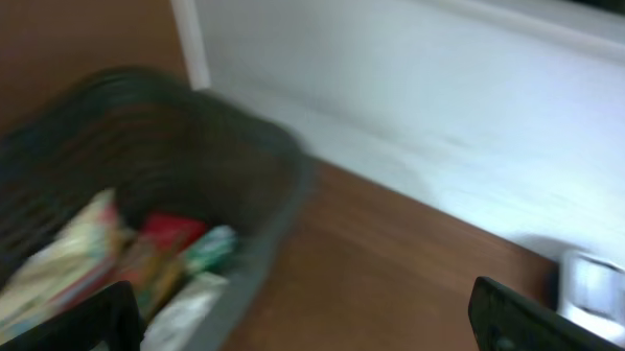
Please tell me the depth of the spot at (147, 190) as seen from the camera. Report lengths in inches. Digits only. 21.3
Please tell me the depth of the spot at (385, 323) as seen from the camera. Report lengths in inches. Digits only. 21.3
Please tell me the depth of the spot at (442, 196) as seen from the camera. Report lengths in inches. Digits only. 26.0
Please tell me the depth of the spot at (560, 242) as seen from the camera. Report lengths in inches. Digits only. 23.9
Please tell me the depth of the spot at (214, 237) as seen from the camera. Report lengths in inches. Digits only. 20.3
